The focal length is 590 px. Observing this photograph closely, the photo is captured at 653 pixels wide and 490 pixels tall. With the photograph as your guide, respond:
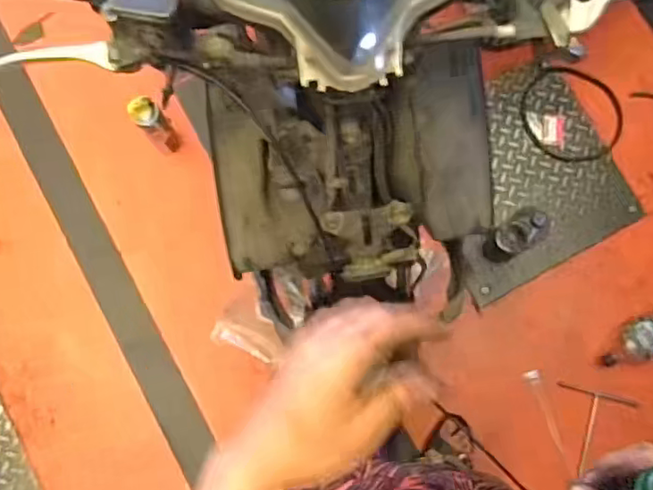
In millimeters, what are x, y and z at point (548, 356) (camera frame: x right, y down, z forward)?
(571, 285, 1481)

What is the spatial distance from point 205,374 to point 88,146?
25.84 inches

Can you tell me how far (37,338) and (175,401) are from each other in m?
0.385

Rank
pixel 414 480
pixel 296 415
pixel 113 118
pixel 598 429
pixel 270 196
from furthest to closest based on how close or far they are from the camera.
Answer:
1. pixel 113 118
2. pixel 598 429
3. pixel 270 196
4. pixel 414 480
5. pixel 296 415

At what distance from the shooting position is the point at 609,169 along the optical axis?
1.551m

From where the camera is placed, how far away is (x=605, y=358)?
1450mm

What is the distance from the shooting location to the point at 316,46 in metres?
0.487

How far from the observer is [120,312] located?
5.061 ft

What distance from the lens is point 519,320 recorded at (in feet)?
4.914

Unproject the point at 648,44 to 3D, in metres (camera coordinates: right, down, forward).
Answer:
(0.879, -0.545, 1.587)

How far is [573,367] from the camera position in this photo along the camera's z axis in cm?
147.1

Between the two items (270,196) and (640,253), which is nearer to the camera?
(270,196)

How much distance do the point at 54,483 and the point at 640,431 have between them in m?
1.440

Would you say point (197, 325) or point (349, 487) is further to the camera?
point (197, 325)

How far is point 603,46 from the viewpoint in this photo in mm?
1589

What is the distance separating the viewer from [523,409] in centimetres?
146.6

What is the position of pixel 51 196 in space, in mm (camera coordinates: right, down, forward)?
(-708, -124, 1571)

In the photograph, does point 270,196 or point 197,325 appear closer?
point 270,196

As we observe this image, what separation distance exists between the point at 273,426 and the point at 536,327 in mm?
1281

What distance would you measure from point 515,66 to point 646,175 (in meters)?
0.461

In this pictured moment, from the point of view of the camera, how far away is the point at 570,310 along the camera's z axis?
149.4cm

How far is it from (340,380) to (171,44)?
0.318 meters

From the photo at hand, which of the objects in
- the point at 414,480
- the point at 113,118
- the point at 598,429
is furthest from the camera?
the point at 113,118
